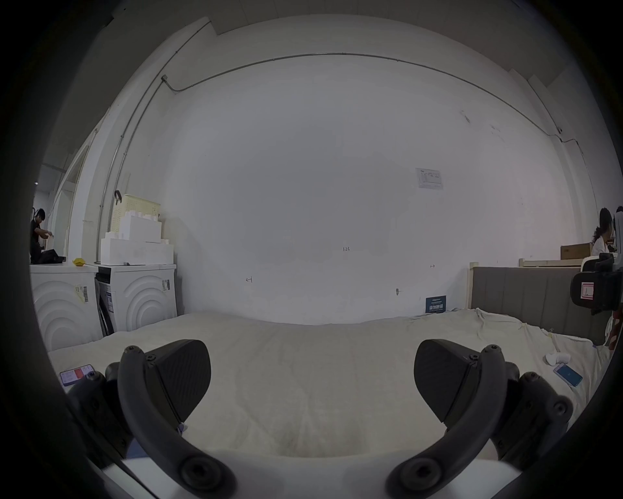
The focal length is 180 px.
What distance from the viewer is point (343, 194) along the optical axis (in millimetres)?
1175

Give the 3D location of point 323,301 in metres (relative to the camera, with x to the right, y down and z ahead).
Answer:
(0.072, 0.329, 1.142)

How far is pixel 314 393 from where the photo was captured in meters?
0.421

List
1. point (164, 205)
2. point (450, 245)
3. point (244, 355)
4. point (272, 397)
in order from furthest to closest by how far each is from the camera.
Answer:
point (164, 205) → point (450, 245) → point (244, 355) → point (272, 397)

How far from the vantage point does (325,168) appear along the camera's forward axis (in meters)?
1.195

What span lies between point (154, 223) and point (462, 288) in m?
2.280

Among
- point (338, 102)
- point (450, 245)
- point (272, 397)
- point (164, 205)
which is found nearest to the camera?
point (272, 397)

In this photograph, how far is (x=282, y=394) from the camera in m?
0.410

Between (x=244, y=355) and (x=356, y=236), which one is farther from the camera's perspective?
(x=356, y=236)

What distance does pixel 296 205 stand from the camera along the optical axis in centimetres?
119.8

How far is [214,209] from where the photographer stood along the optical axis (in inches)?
49.36

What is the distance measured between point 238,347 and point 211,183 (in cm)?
122.2

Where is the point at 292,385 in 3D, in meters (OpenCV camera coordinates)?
(-0.058, 0.410, 0.457)

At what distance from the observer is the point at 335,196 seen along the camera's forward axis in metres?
1.179

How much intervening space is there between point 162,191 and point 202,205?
24.12 inches

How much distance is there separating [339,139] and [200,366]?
1455mm

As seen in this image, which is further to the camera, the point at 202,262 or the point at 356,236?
the point at 202,262

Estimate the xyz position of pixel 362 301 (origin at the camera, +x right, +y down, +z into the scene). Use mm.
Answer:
(323, 328, 1122)

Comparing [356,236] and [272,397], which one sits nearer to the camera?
[272,397]

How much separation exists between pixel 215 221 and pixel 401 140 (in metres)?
1.558

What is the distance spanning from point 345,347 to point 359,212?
818mm

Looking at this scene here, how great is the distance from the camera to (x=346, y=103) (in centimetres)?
121.4

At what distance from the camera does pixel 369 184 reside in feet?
3.819
